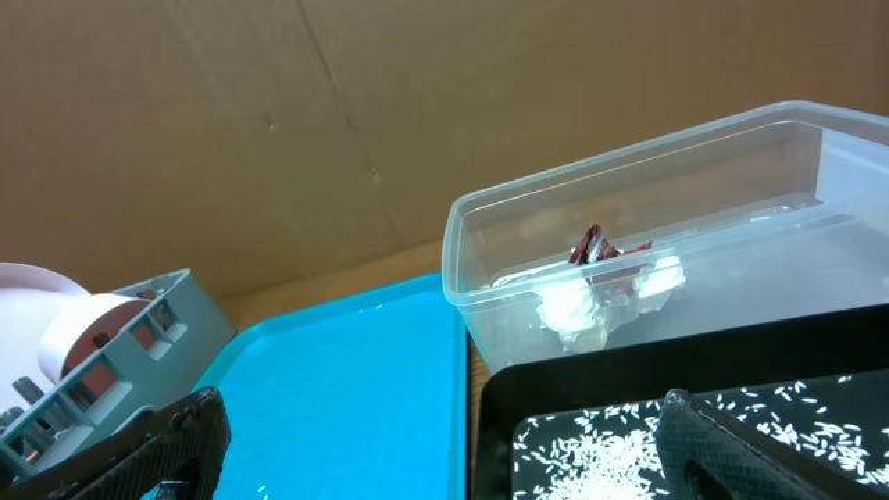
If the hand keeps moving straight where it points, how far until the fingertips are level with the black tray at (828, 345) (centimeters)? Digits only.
14.3

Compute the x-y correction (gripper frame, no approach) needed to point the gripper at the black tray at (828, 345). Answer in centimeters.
right by 22.5; down by 8.8

